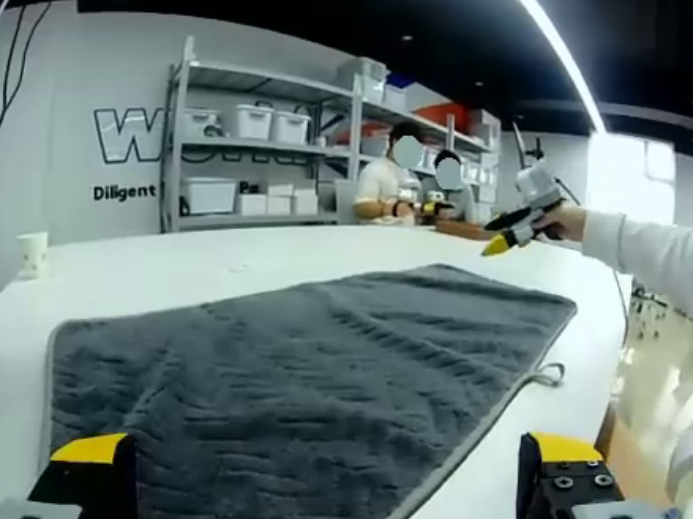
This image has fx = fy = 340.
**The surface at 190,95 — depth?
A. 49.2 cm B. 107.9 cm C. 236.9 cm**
C. 236.9 cm

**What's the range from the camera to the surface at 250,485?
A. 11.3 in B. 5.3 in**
B. 5.3 in

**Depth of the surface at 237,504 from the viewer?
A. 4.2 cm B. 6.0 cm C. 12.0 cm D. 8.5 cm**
C. 12.0 cm

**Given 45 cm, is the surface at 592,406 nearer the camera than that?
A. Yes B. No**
A. Yes

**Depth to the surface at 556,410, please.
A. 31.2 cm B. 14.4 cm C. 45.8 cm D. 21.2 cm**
D. 21.2 cm

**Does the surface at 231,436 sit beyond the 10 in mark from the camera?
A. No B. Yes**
A. No

